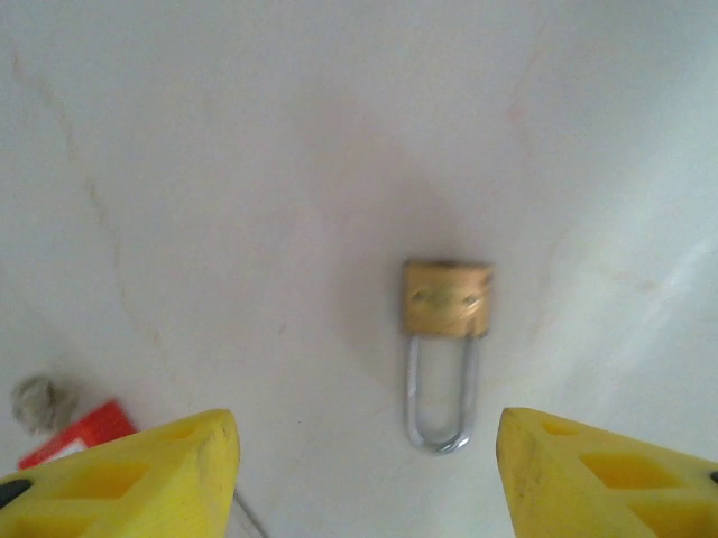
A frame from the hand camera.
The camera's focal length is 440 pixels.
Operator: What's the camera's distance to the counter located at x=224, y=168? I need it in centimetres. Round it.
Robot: 17 cm
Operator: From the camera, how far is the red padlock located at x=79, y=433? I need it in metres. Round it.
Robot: 0.17 m
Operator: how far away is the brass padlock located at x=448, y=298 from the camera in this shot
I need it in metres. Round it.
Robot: 0.15 m
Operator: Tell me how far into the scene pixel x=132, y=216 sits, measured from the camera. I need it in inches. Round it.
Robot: 7 in
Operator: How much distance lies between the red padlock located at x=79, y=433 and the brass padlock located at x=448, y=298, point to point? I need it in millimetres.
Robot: 151 mm
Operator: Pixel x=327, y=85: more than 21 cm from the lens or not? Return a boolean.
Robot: false
